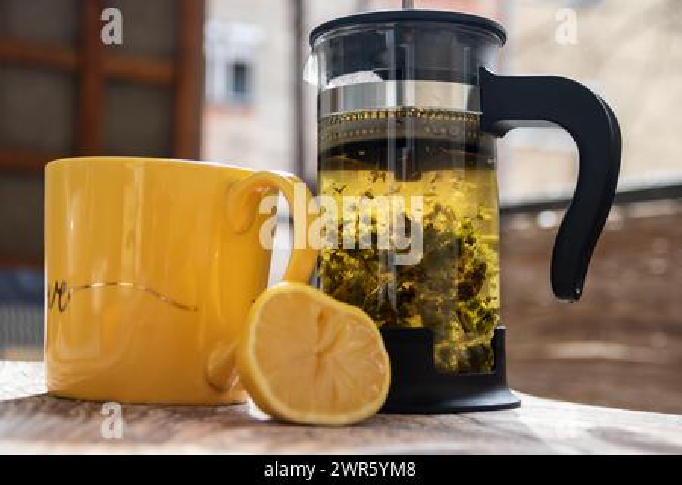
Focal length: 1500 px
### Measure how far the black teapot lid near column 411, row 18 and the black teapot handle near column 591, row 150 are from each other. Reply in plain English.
About 9.4 centimetres.

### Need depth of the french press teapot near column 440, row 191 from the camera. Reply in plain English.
Maybe 63.9 centimetres.

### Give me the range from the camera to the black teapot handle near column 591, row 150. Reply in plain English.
Its depth is about 62.7 centimetres.

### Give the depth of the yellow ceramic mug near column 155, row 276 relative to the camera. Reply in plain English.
It's about 63.1 centimetres away.

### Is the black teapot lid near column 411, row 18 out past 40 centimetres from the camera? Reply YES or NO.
YES

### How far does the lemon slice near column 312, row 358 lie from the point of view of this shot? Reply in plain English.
I'd estimate 59.4 centimetres.

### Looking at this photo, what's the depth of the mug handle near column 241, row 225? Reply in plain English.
I'd say 64.6 centimetres.

